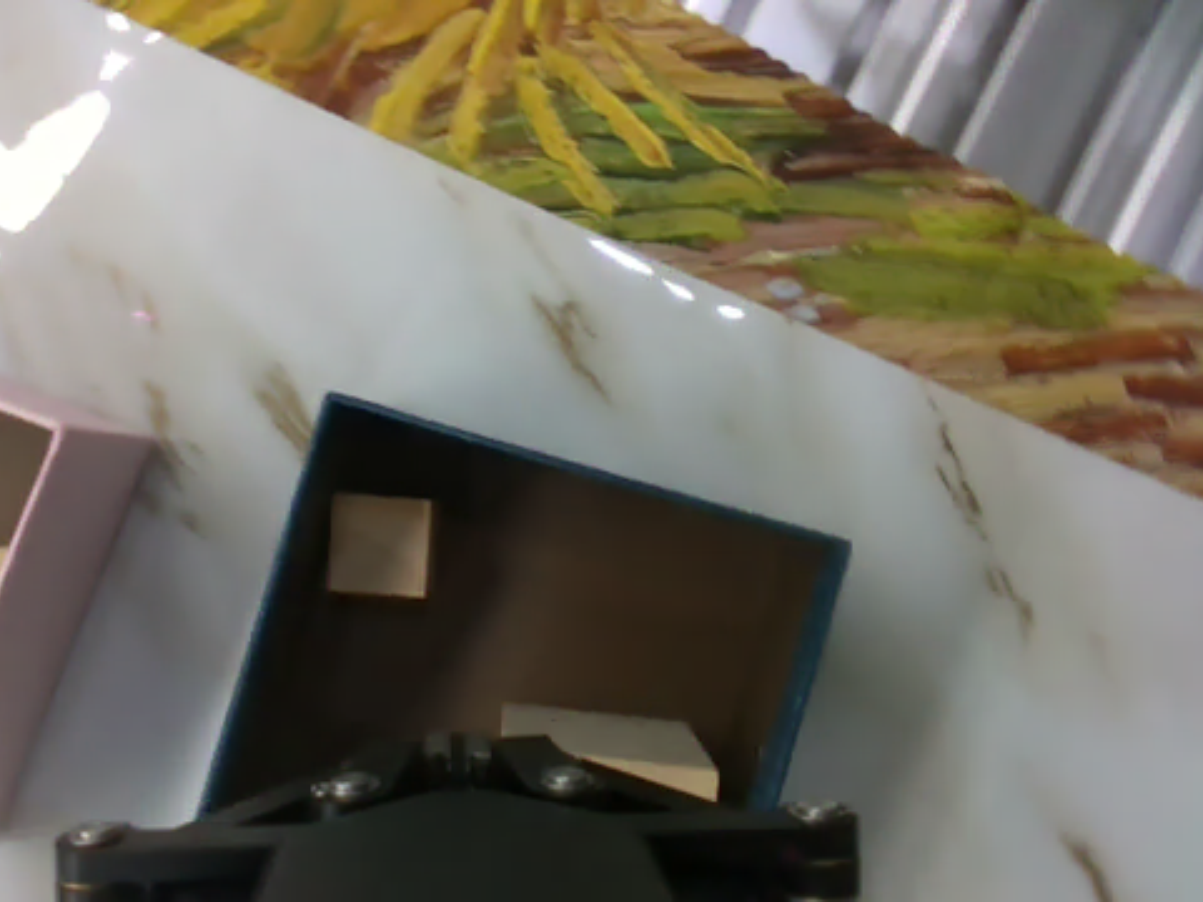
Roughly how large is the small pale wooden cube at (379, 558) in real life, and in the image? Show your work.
Actual size ≈ 3.0 cm
Edge pixels: (377, 594), (383, 496)
Size in the image = √((383 − 377)² + (594 − 496)²) = 98 px
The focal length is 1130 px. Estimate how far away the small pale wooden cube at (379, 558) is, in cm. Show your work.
Depth = focal length × actual size ÷ size in the image = 1130 × 3.0 ÷ 98 = 34.6 cm
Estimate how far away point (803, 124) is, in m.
0.372
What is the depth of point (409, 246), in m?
0.378
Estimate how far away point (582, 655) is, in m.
0.368
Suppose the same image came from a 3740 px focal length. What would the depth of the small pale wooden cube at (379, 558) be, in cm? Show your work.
Depth = focal length × actual size ÷ size in the image = 3740 × 3.0 ÷ 98 = 114.5 cm
